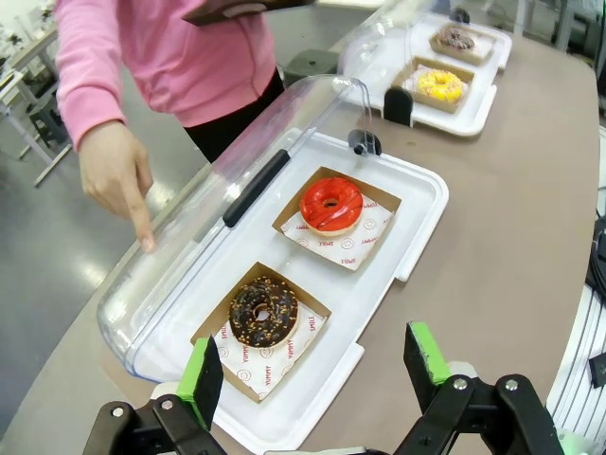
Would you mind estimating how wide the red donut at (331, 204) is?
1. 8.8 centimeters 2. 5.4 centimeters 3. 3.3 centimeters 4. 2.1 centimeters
1
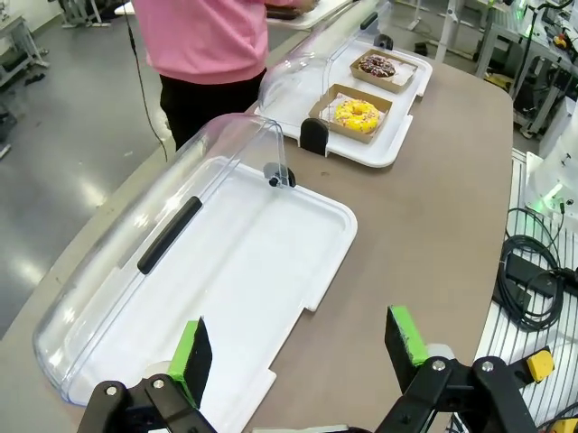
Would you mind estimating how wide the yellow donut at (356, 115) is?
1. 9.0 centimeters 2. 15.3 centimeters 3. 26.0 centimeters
1
